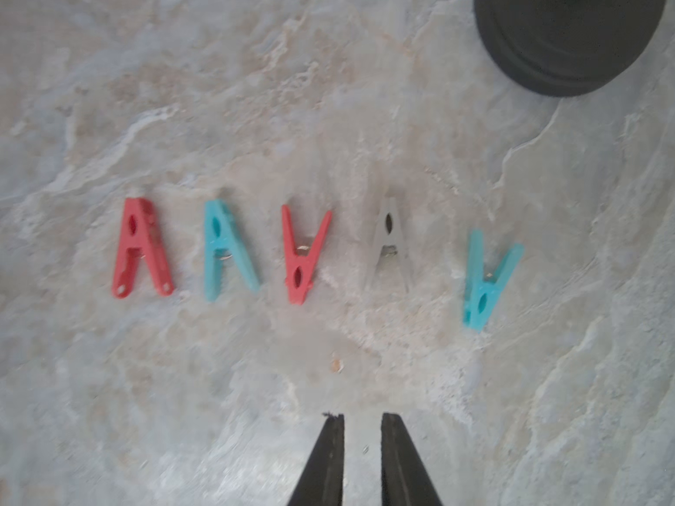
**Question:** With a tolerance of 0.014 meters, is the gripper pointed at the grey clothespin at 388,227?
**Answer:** No

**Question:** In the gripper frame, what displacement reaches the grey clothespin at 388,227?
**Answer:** 0.014 meters to the right, 0.025 meters up and 0.102 meters forward

